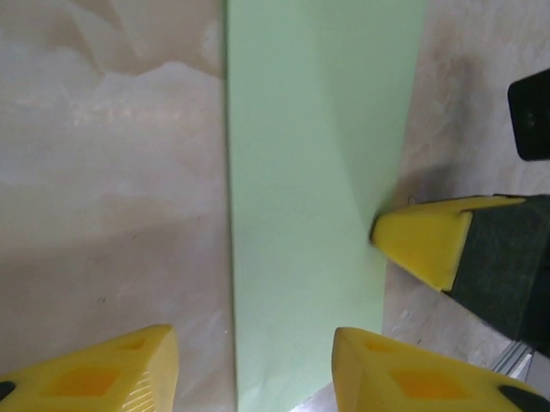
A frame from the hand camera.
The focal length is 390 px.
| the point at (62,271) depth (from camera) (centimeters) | 8.8 |
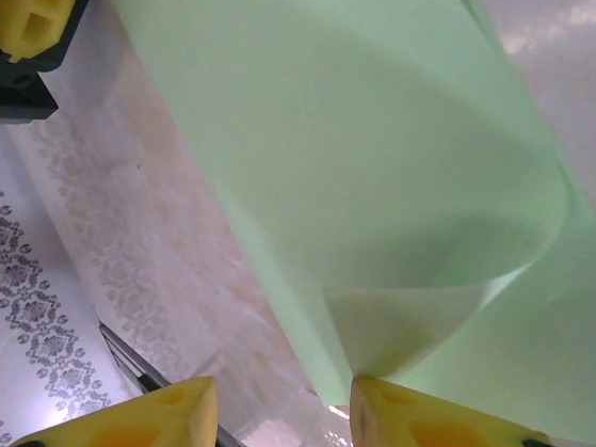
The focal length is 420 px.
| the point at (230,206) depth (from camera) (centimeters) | 13.8 |
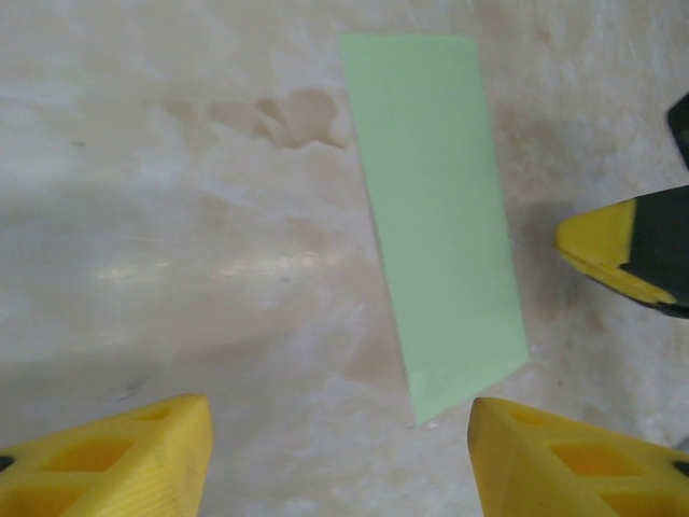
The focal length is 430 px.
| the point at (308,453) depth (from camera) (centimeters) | 18.3 |
